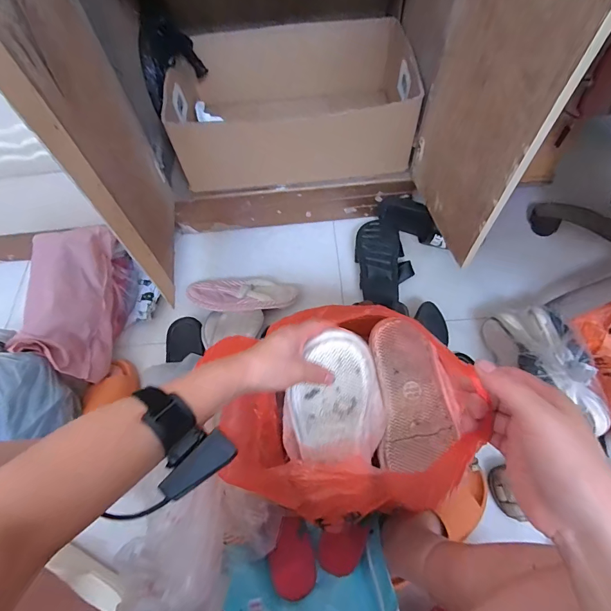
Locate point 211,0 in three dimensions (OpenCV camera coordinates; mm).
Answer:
(-216, -699, 834)

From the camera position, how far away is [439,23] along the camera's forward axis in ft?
2.00

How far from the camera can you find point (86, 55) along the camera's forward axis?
0.51m

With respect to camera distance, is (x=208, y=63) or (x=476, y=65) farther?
(x=208, y=63)

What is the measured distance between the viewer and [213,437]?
338mm

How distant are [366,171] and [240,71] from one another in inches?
16.20

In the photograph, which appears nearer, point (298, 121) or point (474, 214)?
point (474, 214)

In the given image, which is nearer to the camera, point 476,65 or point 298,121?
point 476,65

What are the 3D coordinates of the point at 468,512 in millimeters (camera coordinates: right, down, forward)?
(280, 355, 625)

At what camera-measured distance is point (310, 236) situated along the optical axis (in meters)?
0.92

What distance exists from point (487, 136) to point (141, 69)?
2.208 feet

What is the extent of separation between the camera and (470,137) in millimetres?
576

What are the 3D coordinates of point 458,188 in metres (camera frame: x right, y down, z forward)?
(0.275, -0.210, 0.652)

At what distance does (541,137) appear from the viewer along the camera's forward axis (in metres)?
0.45

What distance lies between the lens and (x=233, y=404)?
55.1cm

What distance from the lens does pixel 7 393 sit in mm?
609

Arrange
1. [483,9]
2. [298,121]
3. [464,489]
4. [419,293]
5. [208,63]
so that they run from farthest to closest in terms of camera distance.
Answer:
1. [419,293]
2. [208,63]
3. [298,121]
4. [464,489]
5. [483,9]

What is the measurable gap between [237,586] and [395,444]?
1.147 feet

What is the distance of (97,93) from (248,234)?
46.5 cm

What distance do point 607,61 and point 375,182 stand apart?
1.396 ft

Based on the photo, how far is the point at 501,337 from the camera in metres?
0.72

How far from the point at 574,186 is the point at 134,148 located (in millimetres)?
974

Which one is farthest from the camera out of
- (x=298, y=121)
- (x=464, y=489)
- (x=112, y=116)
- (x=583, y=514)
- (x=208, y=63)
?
(x=208, y=63)
